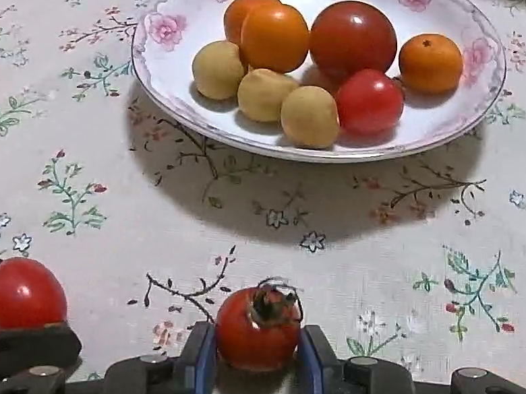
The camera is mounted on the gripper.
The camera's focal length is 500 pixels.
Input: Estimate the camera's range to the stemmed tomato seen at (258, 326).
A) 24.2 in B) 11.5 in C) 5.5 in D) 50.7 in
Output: C
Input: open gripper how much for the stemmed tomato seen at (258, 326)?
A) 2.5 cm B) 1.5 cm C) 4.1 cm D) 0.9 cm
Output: A
